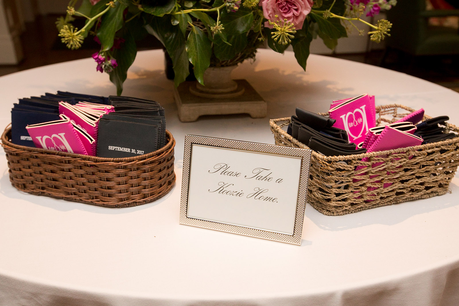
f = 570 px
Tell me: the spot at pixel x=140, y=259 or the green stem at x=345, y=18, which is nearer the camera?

the spot at pixel x=140, y=259

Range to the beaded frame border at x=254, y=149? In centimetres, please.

about 87.9 cm

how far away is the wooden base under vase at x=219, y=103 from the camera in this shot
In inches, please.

about 50.0 in

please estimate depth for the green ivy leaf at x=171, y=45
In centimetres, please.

about 110.4 cm

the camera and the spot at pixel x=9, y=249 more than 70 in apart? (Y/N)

N

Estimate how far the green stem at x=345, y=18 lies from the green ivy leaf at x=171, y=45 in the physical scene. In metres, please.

about 0.339 m

